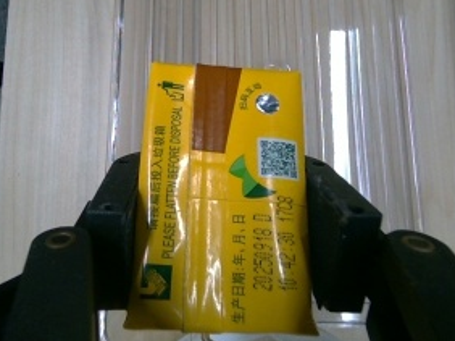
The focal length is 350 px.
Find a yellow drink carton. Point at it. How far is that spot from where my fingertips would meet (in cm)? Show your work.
Where the fingertips would meet: at (209, 174), depth ≈ 11.2 cm
Yellow drink carton: at (220, 122), depth ≈ 8.0 cm
Ahead = object depth - fingertip depth = 8.0 - 11.2 = -3.2 cm
Right of the fingertips ≈ 0.0 cm
Down from the fingertips ≈ -1.4 cm
Total distance = sqrt(ahead^2 + right^2 + down^2) = sqrt((-3.2)^2 + 0.0^2 + (-1.4)^2) = 3.5 cm
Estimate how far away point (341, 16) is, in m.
0.211
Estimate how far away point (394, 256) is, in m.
0.061
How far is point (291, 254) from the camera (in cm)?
7.3
